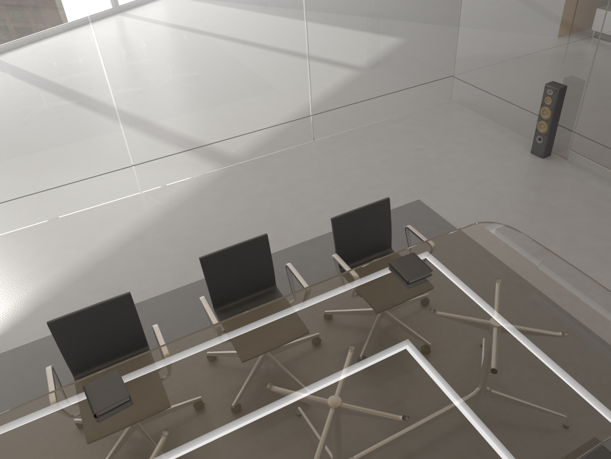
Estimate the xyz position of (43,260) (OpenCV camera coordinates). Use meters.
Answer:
(-2.16, 0.26, 4.35)

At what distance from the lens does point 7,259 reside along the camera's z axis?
4.40 metres

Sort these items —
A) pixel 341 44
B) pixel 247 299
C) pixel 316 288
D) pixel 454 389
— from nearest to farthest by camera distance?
pixel 454 389 → pixel 316 288 → pixel 247 299 → pixel 341 44

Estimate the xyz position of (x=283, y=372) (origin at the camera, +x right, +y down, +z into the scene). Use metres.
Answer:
(-0.10, 0.65, 2.40)

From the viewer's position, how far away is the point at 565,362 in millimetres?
2344

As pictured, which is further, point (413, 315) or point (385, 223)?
point (385, 223)

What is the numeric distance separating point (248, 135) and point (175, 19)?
1.32 meters

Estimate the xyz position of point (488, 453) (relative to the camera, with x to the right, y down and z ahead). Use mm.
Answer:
(703, 859, 2033)

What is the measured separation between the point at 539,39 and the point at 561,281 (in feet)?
10.1

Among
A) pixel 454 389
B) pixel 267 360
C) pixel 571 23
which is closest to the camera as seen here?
pixel 454 389

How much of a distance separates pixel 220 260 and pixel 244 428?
3.57 feet

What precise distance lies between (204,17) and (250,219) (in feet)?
5.80

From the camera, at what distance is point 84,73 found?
432 centimetres

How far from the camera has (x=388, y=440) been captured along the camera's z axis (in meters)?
2.10

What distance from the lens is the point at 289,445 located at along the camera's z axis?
2111 mm

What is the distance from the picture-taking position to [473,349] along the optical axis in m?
2.43

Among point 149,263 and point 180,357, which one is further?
point 149,263

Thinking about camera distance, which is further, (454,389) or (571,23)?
(571,23)

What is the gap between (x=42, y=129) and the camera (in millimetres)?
4394

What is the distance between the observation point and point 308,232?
4.43 meters

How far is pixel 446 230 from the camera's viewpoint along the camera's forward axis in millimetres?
4318

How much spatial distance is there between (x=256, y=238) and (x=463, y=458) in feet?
5.29

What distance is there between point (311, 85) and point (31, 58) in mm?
2514
